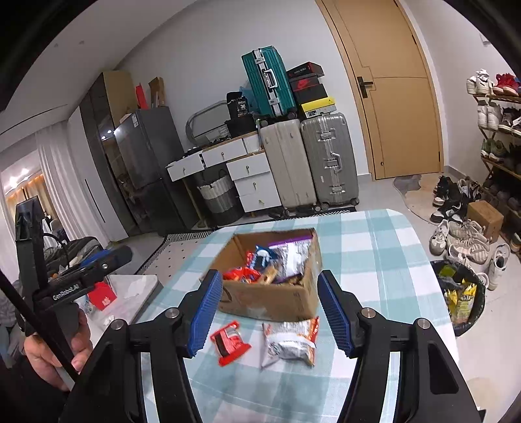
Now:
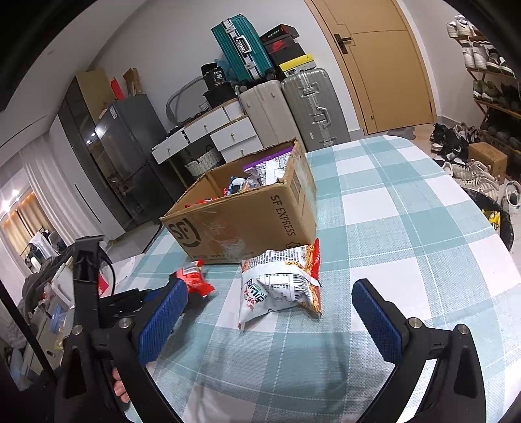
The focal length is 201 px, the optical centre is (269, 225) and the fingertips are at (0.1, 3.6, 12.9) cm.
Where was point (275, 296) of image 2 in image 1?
[287, 353]
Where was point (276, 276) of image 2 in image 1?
[290, 342]
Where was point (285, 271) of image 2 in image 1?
[296, 339]
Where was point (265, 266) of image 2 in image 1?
[283, 335]
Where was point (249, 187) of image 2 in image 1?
[274, 269]
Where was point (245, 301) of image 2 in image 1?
[267, 354]
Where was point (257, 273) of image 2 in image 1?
[278, 339]
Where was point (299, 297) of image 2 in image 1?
[302, 355]
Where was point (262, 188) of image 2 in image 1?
[288, 285]
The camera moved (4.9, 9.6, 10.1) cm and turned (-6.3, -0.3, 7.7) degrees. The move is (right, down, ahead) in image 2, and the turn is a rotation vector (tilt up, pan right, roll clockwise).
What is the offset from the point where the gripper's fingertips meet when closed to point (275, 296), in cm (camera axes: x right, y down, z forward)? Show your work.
Same point in image 1: (287, 353)
Lens distortion: too large to triangulate
Depth by eye ≈ 18.9 cm
Right of the camera ≈ 0.6 cm
Down from the camera ≈ 7.1 cm
From the fingertips = (right, down, depth) - fingertips = (0.6, 7.1, 18.9) - (0.1, 3.6, 12.9) = (0.5, 3.5, 6.0) cm
Is that point where the fingertips would close? no
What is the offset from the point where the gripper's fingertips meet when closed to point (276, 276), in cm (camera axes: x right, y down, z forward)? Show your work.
Same point in image 1: (290, 342)
Lens distortion: too large to triangulate
Depth by eye ≈ 18.6 cm
Right of the camera ≈ 0.6 cm
Down from the camera ≈ 4.9 cm
From the fingertips = (right, down, depth) - fingertips = (0.6, 4.9, 18.6) - (0.1, 3.6, 12.9) = (0.5, 1.3, 5.7) cm
Is that point where the fingertips would close? no
